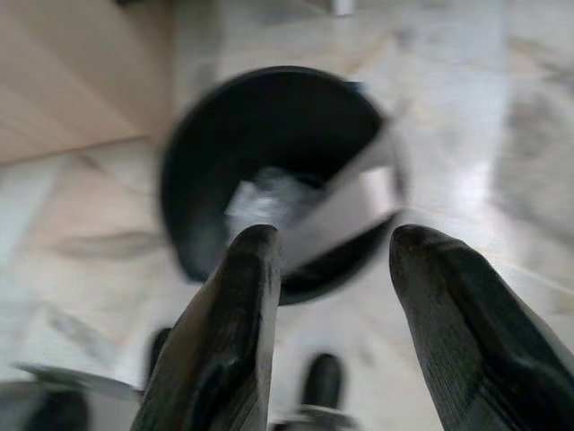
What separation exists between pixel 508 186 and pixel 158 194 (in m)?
0.614

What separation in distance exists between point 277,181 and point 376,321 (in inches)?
12.10

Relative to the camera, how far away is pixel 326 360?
536mm

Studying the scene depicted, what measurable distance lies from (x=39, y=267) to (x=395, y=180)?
0.817 meters

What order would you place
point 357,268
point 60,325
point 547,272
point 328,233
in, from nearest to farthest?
point 357,268, point 328,233, point 547,272, point 60,325

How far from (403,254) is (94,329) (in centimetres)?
82.1

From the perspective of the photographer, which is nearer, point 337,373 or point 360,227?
point 360,227

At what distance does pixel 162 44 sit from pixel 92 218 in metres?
0.443

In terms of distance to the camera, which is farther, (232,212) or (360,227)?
(232,212)

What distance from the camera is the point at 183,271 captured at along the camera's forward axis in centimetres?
41.9

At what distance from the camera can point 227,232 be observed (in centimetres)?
63.2

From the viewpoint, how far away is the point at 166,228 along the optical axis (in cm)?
44.2

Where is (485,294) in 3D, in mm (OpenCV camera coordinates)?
(34, 15, 62)

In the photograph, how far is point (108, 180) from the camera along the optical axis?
85.0 cm

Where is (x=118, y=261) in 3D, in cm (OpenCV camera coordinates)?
(-36.9, 11.4, 80.0)

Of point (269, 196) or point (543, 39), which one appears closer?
point (269, 196)

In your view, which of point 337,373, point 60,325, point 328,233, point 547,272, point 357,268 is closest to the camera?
point 357,268

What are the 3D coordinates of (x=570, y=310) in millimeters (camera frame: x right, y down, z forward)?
(482, 170, 610)

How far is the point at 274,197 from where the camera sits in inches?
26.16

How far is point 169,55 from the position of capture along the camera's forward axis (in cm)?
87.2

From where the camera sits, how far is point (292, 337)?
65.2 centimetres

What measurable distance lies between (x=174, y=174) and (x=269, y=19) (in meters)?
0.572

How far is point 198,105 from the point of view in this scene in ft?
1.522
